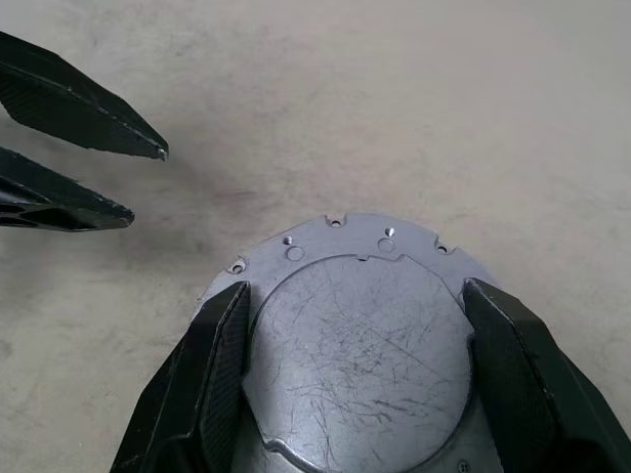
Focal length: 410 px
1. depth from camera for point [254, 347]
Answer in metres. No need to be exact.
It's roughly 0.10 m from the lens.
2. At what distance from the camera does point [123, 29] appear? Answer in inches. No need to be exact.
That's 8 in.
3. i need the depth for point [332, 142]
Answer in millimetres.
I'd say 171 mm.
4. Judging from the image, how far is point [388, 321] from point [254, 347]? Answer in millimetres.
About 33 mm.
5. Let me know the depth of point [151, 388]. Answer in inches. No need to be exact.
3 in from the camera.
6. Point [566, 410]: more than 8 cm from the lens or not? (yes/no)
no
